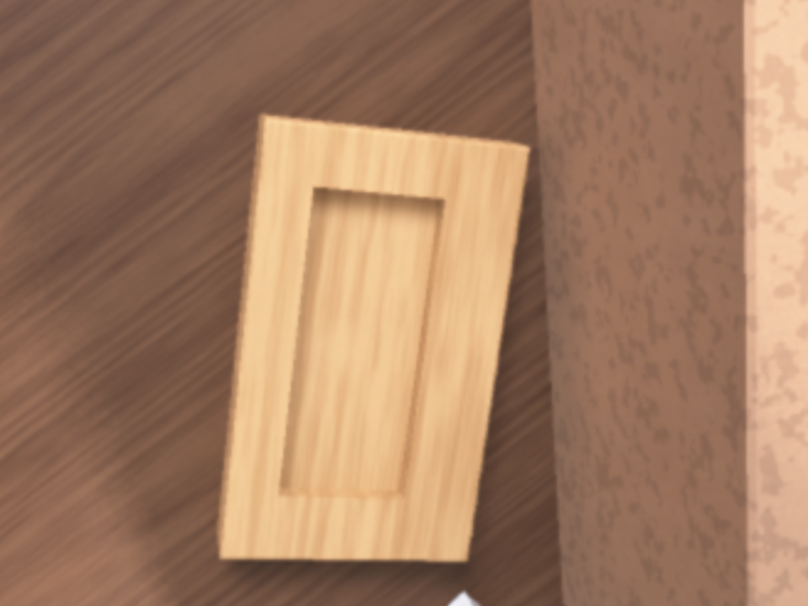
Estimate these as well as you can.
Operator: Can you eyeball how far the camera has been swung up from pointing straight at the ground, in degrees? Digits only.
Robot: 20
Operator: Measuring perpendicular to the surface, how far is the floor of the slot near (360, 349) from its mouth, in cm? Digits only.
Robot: 0.4
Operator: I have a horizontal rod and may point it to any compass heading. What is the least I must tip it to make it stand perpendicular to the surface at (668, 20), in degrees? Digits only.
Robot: 0
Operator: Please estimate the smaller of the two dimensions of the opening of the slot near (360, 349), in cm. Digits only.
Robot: 2.2
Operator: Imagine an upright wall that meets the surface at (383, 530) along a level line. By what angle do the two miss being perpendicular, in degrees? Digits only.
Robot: 0
